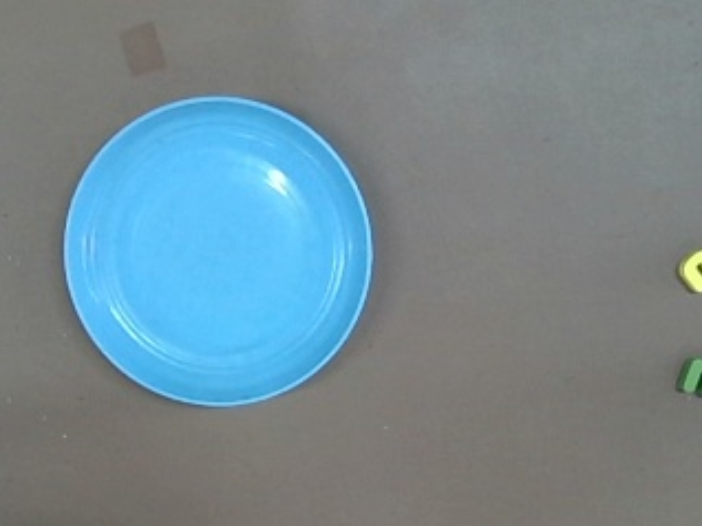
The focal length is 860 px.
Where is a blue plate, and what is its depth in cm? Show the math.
Pixel: (215, 222)
Edges: (109, 142), (326, 359)
Size in pixels = sqrt((326 - 109)^2 + (359 - 142)^2) = 307 px
True size: about 19.7 cm
Depth = focal length * true size / size in pixels = 860 * 19.7 / 307 = 55.2 cm
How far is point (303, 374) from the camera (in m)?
0.563
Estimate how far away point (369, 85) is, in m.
0.551
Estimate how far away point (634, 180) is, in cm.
56.0
